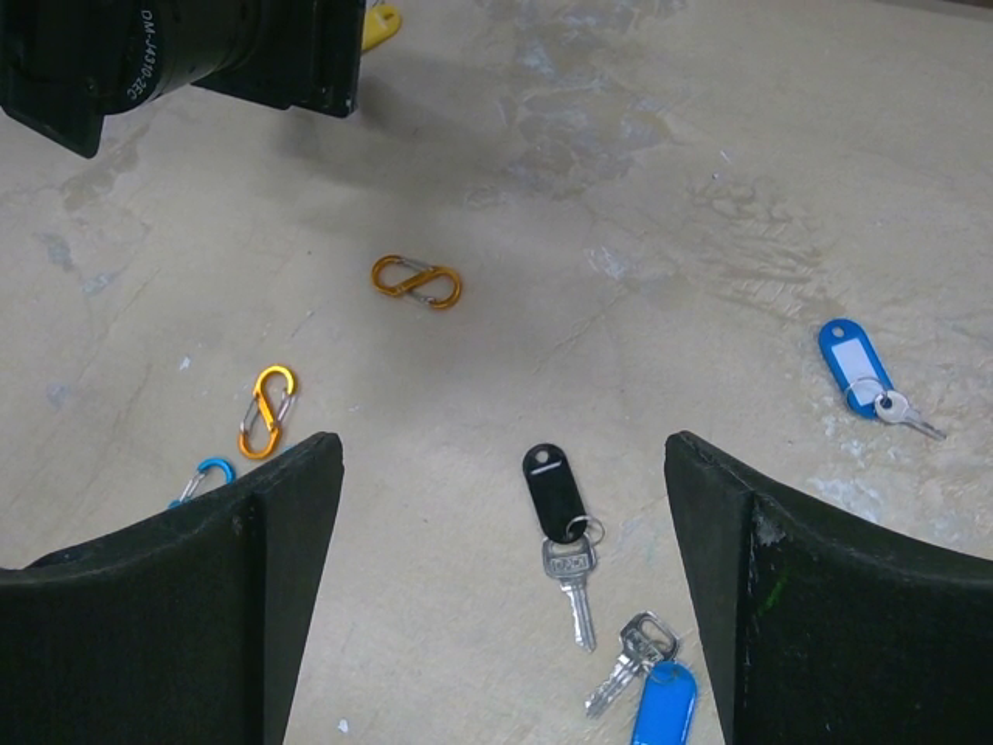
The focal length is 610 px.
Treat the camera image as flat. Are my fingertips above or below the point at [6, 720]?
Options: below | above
above

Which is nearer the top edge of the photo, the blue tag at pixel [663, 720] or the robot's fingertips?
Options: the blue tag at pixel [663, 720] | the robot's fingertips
the robot's fingertips

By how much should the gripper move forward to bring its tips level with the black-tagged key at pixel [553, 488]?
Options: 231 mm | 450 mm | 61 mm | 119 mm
61 mm

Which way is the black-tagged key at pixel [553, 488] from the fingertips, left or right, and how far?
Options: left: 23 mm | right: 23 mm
right: 23 mm

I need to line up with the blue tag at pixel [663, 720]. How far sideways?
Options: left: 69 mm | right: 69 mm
right: 69 mm

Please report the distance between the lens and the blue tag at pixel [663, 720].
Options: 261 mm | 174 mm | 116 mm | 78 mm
261 mm

